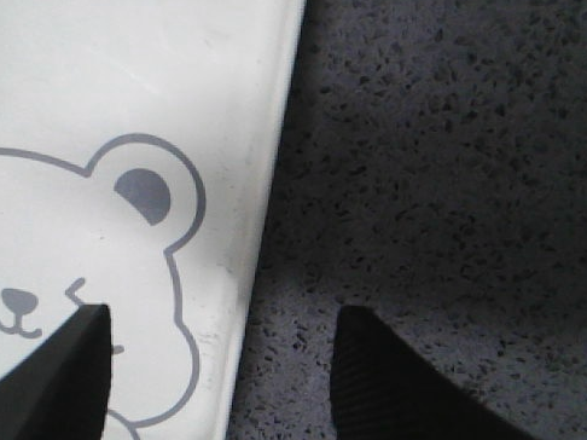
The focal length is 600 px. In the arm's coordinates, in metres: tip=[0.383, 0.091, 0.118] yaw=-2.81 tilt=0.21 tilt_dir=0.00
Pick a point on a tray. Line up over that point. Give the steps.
Tray: pixel (63, 97)
Going straight down, the gripper lands at: (260, 257)
Offset right in the picture ≈ -0.059 m
Offset up in the picture ≈ 0.040 m
Picture right, in the arm's axes = (cos(yaw), sin(yaw)) = (cos(-2.81), sin(-2.81)) = (-0.946, -0.326)
Picture up, in the arm's axes = (-sin(yaw), cos(yaw)) = (0.326, -0.946)
Move = offset right * picture right + offset up * picture up = -0.059 * (-0.946, -0.326) + 0.040 * (0.326, -0.946) = (0.069, -0.019) m
Target = tip + move = (0.383, 0.091) + (0.069, -0.019) = (0.452, 0.072) m
Length of the move = sqrt(0.069^2 + (-0.019)^2) = 0.072 m
Lined up to begin with (within 0.02 m)? 0.072 >= 0.02, so no
